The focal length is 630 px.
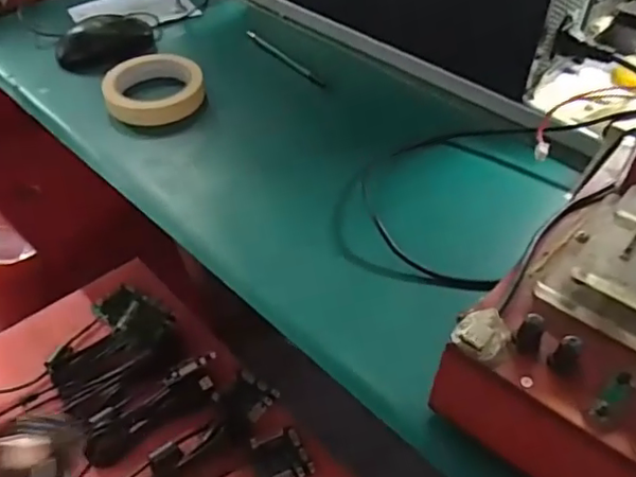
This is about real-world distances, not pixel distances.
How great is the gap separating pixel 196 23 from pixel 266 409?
0.460 m

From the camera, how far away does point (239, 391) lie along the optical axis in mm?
674

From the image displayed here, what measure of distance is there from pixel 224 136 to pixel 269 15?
21.6cm

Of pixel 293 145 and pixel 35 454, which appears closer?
pixel 35 454

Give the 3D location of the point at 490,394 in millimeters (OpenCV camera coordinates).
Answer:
(97, 89, 361)

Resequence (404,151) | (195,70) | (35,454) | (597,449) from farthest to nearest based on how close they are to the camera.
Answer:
(195,70)
(404,151)
(597,449)
(35,454)

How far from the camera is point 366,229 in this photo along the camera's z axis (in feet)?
1.687

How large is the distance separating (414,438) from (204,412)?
0.324 metres

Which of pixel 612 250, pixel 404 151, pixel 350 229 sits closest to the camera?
pixel 612 250

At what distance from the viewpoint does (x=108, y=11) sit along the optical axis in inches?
30.30

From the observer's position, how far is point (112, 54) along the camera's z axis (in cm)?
69.6

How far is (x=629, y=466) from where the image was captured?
1.036ft

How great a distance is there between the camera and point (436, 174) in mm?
562

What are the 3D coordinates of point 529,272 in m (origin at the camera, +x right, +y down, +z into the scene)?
(0.128, 0.021, 0.393)

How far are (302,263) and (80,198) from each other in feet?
1.755

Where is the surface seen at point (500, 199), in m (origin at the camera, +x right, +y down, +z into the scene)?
(0.152, -0.032, 0.538)

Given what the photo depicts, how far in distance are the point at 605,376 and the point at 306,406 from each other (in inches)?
14.61

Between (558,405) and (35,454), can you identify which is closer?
(35,454)

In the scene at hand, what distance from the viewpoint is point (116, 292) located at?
76.3cm

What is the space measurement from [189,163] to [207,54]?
17.3cm

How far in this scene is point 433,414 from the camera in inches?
15.73

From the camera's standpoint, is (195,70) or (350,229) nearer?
(350,229)

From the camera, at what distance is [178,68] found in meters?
0.650
